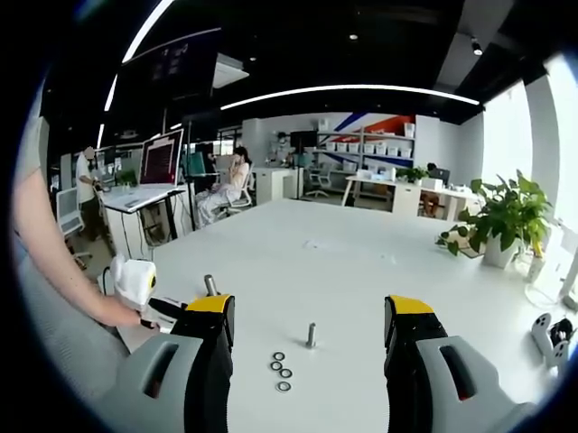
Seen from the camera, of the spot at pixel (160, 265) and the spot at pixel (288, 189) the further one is the spot at pixel (288, 189).
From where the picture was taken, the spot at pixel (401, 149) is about 4.6 meters away.
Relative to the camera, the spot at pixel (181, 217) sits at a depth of 2.1 meters.
